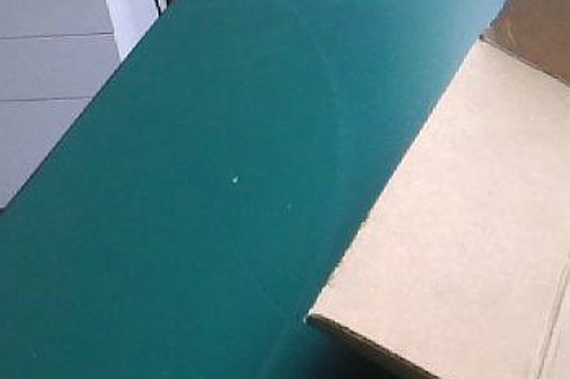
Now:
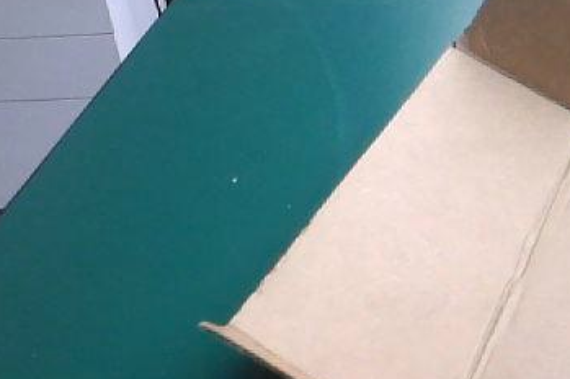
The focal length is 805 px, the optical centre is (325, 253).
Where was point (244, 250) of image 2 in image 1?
[245, 250]
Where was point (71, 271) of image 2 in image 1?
[72, 271]
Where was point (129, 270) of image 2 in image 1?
[130, 269]
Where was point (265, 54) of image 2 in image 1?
[266, 54]
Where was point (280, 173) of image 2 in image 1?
[281, 173]
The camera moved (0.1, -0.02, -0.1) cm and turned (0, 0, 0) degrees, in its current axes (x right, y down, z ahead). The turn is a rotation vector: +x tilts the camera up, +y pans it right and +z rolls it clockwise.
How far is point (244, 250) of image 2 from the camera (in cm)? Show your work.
Match in image 1: (245, 250)
Lens distortion: small
With the camera's turn undone = (245, 250) rotated by (0, 0, 0) degrees = (245, 250)
Disparity in x = 245 - 244 = 1 px, too small to triangulate
Depth ≈ 43.8 cm
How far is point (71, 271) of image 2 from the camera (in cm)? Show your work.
Match in image 1: (72, 271)
Lens distortion: small
With the camera's turn undone = (72, 271) rotated by (0, 0, 0) degrees = (72, 271)
Disparity in x = 72 - 71 = 1 px, too small to triangulate
Depth ≈ 43.6 cm
